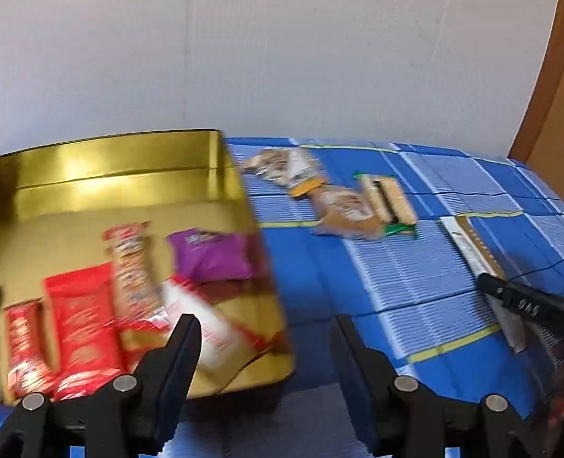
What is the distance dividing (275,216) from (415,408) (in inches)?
10.43

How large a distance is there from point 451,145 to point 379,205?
1.340 ft

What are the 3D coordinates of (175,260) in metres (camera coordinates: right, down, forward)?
(-0.076, 0.023, 0.222)

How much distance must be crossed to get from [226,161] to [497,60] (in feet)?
1.966

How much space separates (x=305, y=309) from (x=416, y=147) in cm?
40.1

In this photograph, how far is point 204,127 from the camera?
450 millimetres

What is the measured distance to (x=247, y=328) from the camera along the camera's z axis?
22.0 cm

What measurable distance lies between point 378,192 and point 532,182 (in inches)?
19.22

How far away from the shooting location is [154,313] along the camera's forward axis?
0.633 feet

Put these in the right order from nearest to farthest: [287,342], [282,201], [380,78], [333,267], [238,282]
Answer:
[287,342], [238,282], [333,267], [282,201], [380,78]

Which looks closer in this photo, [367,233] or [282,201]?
[367,233]

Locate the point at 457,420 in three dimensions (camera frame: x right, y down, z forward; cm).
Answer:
(4.4, 4.7, 6.1)

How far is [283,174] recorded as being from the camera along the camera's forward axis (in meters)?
0.345

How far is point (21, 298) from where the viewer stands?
0.194m

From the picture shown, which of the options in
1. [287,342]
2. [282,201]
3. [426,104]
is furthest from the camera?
[426,104]

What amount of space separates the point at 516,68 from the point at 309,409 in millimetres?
760

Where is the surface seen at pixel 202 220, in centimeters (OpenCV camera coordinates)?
(-7.5, -0.8, 29.6)

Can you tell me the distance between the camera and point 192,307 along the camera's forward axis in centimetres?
20.1

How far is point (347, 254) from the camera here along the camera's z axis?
0.963ft

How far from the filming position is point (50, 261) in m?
0.227

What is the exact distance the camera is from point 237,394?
14.0cm

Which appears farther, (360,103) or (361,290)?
(360,103)

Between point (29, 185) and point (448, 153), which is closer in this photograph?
point (29, 185)
